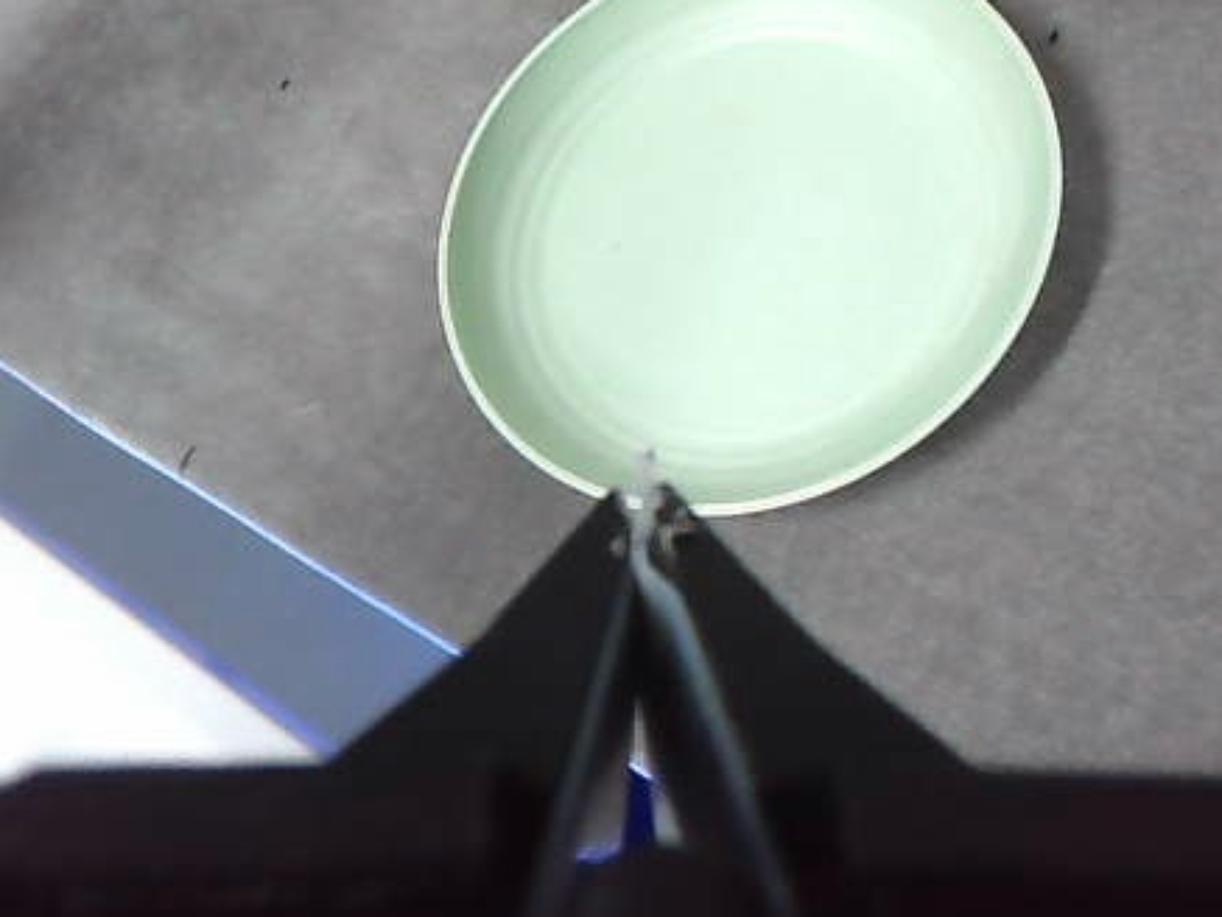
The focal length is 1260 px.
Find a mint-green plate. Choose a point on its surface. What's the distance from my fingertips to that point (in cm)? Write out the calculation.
Where the fingertips would meet: at (642, 521), depth ~ 13.4 cm
Mint-green plate: at (748, 233), depth ~ 40.0 cm
Ahead = object depth - fingertip depth = 40.0 - 13.4 = 26.6 cm
Right of the fingertips ~ 3.3 cm
Down from the fingertips ~ -4.0 cm
Distance = sqrt(ahead**2 + right**2 + down**2) = sqrt(26.6**2 + 3.3**2 + (-4.0)**2) = 27.1 cm
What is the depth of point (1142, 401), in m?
0.343
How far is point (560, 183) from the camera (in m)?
0.430
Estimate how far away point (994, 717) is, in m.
0.324
